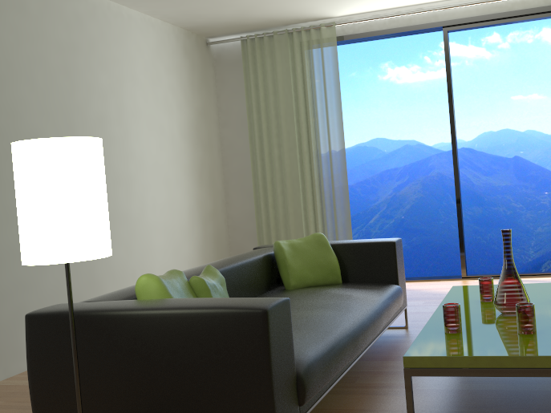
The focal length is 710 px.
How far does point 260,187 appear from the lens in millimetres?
7269

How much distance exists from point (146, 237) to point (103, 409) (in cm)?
343

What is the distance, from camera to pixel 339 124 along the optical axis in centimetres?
696

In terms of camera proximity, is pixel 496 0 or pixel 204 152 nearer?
pixel 496 0

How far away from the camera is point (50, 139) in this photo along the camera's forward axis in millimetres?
2264

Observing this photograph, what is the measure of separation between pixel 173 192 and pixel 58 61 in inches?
70.4

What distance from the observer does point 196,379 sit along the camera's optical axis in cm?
254

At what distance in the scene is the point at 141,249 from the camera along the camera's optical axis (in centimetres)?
597

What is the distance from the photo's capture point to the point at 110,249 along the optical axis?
243 centimetres

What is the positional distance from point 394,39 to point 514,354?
1093 centimetres

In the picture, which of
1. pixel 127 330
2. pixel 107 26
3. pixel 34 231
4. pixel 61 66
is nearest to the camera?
pixel 34 231

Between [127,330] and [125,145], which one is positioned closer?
[127,330]

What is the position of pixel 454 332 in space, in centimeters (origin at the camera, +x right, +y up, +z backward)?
(77, -54, -301)

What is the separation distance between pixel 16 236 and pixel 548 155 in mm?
9952

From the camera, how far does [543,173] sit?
12.2 m

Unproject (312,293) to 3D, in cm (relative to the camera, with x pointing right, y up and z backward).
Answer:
(22, -52, -424)

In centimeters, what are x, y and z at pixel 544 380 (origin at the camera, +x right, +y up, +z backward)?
(130, -84, -337)

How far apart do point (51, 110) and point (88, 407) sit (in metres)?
2.83

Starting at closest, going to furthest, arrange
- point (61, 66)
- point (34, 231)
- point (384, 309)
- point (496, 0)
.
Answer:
point (34, 231) → point (384, 309) → point (61, 66) → point (496, 0)

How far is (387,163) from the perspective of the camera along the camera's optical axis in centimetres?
1292

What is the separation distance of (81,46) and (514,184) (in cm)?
907

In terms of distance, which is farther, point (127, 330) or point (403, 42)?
point (403, 42)

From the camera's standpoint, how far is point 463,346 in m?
2.78
